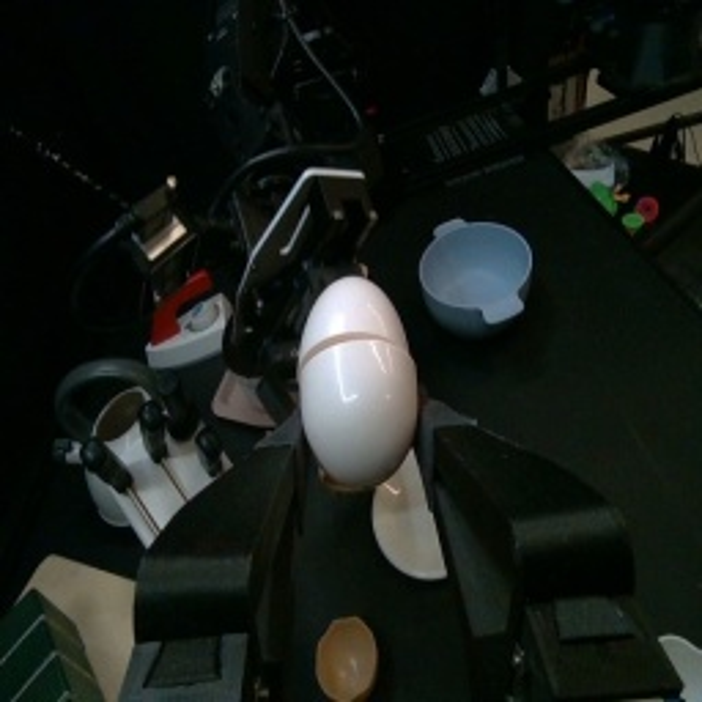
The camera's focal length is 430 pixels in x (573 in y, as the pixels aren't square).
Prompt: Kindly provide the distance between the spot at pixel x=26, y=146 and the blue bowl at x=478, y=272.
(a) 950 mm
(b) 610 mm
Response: b

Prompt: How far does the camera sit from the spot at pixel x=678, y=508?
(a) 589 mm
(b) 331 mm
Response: b

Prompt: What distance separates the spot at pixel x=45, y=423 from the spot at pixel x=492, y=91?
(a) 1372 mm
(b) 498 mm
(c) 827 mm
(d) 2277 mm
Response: c

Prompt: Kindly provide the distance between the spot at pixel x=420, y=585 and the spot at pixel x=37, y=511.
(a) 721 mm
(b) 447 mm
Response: b

